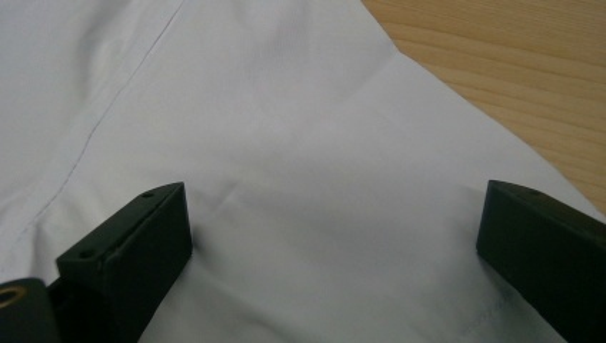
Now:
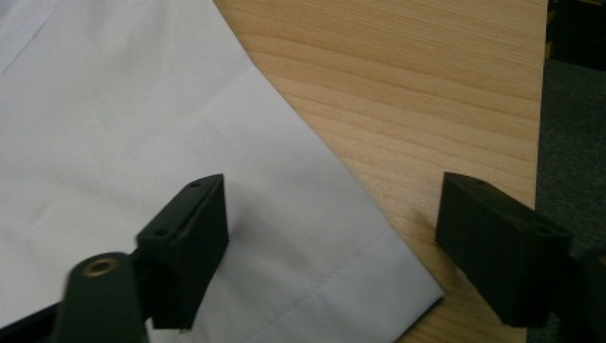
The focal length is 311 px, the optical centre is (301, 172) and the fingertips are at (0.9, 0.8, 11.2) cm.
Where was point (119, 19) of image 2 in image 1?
[263, 2]
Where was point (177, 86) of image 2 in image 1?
[329, 71]
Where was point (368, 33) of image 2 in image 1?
[501, 21]
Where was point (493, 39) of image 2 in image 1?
out of view
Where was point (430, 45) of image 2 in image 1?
[568, 32]
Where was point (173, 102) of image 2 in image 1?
[329, 86]
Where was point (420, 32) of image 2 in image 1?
[554, 20]
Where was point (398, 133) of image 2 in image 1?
[563, 117]
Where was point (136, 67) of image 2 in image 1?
[283, 52]
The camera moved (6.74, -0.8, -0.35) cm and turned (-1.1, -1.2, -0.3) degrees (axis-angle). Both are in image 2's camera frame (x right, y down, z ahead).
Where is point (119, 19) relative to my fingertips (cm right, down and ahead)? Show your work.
In image 1: (263, 2)
Lens distortion: small
With the camera's turn undone = (263, 2) rotated by (1.1, 1.2, 0.3) degrees = (270, -6)
Disparity in x = 270 - 119 = 151 px
Pixels from centre = 270 - 301 = -31 px
Depth = (focal length * move right - pixels from centre * move ahead) / disparity = (311 * 6.74 - (-31) * (-0.35)) / 151 = (2096.14 - 10.85) / 151 = 2085.29 / 151 = 13.8 cm
Right of the camera ≈ -8.2 cm
Down from the camera ≈ -6.9 cm
From the fingertips = (right, down, depth) - fingertips = (-8.2, -6.9, 13.8) - (0.9, 0.8, 11.2) = (-9.1, -7.7, 2.6) cm
If I closed now, would that point be between the fingertips? no
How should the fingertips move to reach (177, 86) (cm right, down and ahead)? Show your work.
In image 1: (329, 71)
Lens distortion: small
With the camera's turn undone = (329, 71) rotated by (1.1, 1.2, 0.3) degrees = (336, 64)
Disparity in x = 336 - 177 = 159 px
Pixels from centre = 336 - 301 = 35 px
Depth = (focal length * move right - pixels from centre * move ahead) / disparity = (311 * 6.74 - 35 * (-0.35)) / 159 = (2096.14 - (-12.25)) / 159 = 2108.39 / 159 = 13.3 cm
Right of the camera = (x - centre x) * depth / focal length = (177 - 301) * 13.3 / 311 = -5.3 cm
Down from the camera = (y - centre y) * depth / focal length = (86 - 172) * 13.3 / 311 = -3.7 cm
From the fingertips = (right, down, depth) - fingertips = (-5.3, -3.7, 13.3) - (0.9, 0.8, 11.2) = (-6.2, -4.5, 2.1) cm
If I closed now, would that point be between the fingertips? no
